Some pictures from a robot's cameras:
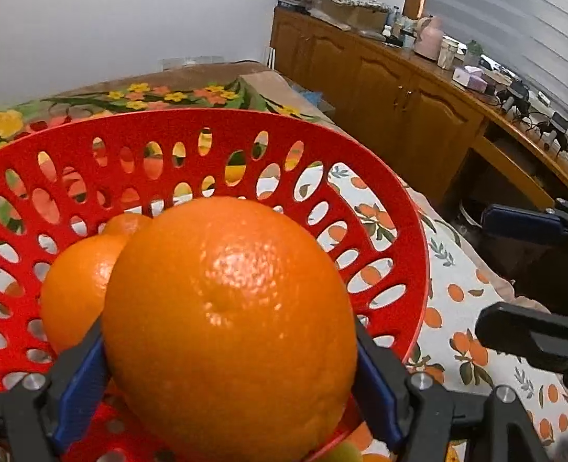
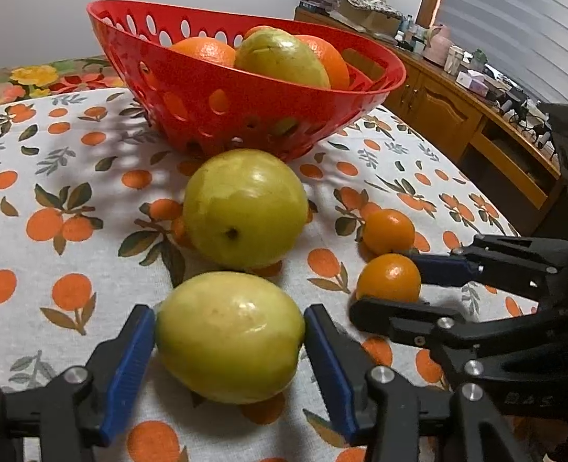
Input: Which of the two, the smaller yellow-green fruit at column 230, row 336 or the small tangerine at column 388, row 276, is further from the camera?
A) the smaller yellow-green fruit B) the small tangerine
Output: B
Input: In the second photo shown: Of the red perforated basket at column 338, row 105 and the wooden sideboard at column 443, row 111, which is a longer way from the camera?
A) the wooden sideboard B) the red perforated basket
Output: A
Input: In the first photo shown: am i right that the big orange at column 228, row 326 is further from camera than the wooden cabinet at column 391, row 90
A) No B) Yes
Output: A
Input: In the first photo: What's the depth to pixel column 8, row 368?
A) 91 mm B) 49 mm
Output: A
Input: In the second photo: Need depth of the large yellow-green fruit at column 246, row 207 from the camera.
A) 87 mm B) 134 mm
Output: B
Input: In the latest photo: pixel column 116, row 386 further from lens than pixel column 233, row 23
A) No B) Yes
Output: A
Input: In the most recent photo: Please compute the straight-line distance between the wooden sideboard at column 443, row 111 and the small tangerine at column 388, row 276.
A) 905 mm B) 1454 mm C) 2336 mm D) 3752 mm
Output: B
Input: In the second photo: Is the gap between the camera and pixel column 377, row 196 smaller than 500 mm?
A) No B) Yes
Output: B
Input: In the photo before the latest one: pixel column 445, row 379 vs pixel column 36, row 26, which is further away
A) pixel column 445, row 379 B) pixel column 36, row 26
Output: B
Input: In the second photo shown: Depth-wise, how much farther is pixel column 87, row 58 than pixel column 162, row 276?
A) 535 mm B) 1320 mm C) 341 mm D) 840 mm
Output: D
